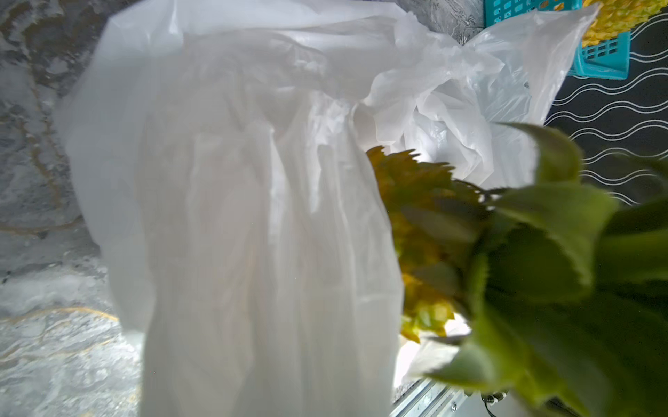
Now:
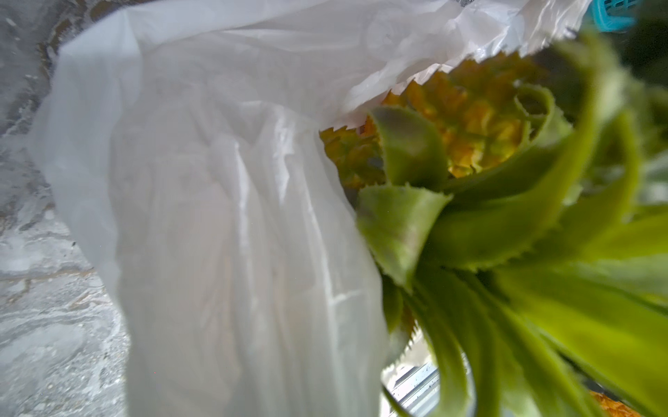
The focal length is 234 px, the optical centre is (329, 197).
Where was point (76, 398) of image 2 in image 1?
out of view
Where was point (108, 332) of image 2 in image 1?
[42, 396]
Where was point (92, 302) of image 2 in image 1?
[23, 358]
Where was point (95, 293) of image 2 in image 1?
[29, 345]
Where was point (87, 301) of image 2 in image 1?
[15, 356]
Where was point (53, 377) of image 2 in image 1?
out of view
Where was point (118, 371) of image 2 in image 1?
out of view
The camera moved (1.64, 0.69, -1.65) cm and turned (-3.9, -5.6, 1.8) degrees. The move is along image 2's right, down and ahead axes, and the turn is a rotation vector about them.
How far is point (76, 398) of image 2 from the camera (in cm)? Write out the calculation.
Same point in image 1: out of view, so can't triangulate
Depth by eye ~ 15.4 cm
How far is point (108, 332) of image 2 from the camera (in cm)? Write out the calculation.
Same point in image 1: (42, 396)
Lens distortion: small, but non-square pixels can throw off triangulation
Depth by eye ~ 15.8 cm
